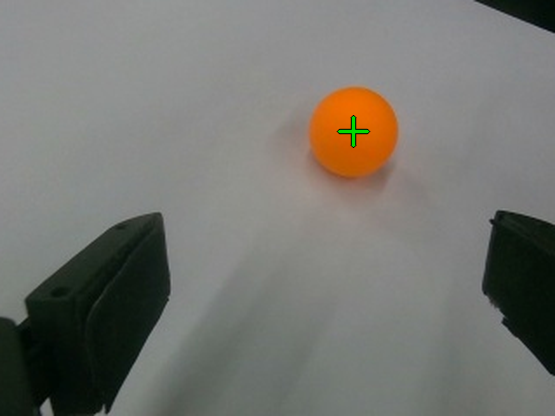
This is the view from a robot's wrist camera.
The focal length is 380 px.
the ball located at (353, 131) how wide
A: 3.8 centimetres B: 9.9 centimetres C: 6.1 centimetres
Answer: A
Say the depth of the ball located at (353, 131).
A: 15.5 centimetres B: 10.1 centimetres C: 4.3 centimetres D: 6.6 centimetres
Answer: A
